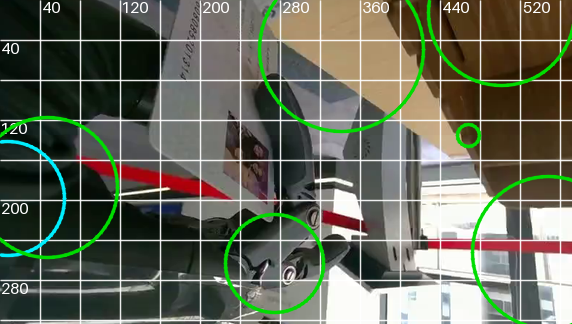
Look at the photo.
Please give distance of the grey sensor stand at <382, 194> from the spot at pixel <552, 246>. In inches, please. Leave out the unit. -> 23.9
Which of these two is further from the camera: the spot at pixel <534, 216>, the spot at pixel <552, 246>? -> spot at pixel <534, 216>
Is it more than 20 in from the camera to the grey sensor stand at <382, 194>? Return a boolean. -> True
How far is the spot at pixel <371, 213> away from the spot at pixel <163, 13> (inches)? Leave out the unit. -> 48.0
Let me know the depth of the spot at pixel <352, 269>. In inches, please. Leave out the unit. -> 41.7
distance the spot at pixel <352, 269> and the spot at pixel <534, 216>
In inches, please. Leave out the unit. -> 94.3
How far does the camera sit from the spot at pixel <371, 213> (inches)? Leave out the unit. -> 46.5
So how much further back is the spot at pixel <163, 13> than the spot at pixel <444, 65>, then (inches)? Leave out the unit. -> 48.4
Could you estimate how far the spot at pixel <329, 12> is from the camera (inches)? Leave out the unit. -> 8.7
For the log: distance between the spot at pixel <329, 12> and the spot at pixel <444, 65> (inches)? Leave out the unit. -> 4.1
